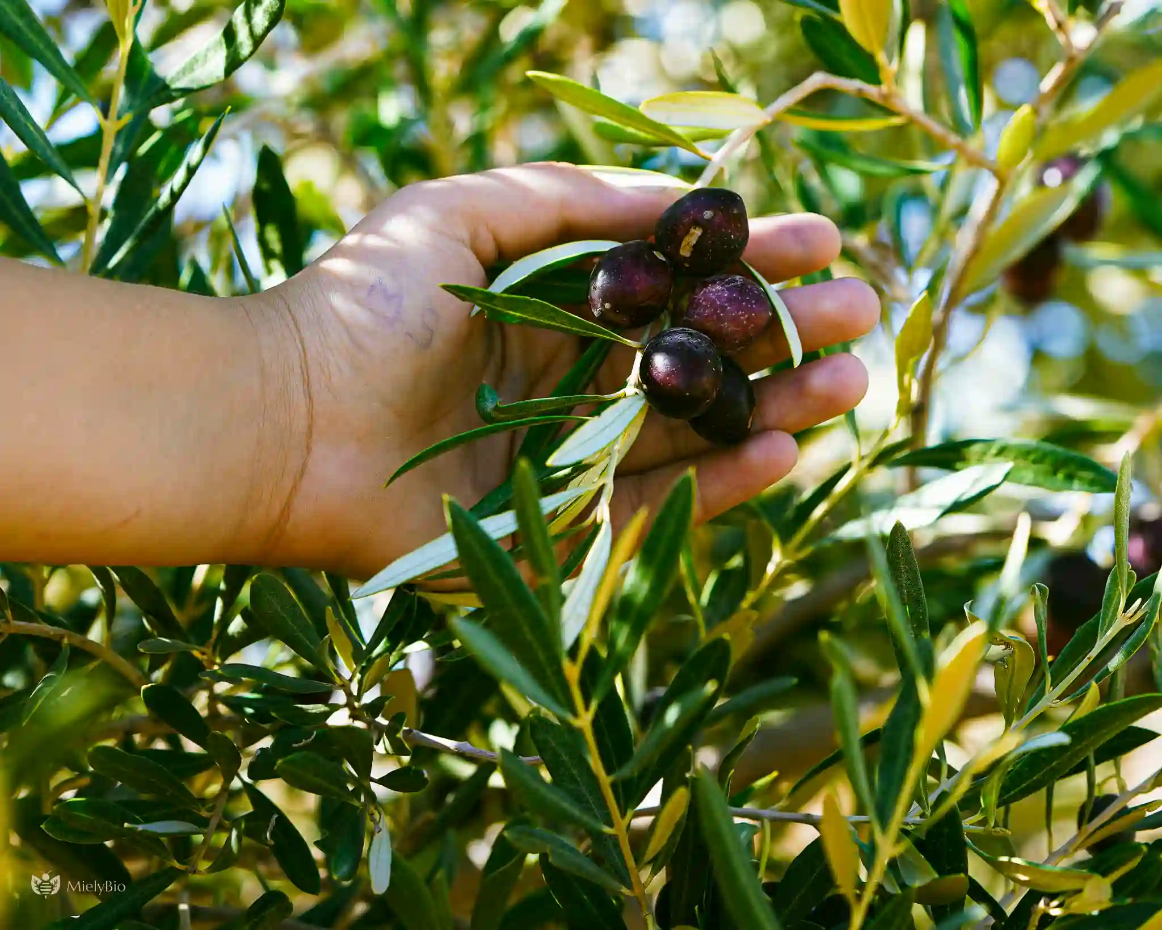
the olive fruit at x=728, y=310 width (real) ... 0.7 in.
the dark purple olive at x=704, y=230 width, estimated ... 0.7 in.
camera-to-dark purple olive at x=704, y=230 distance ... 14.8 in.
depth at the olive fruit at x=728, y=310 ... 14.7 in.
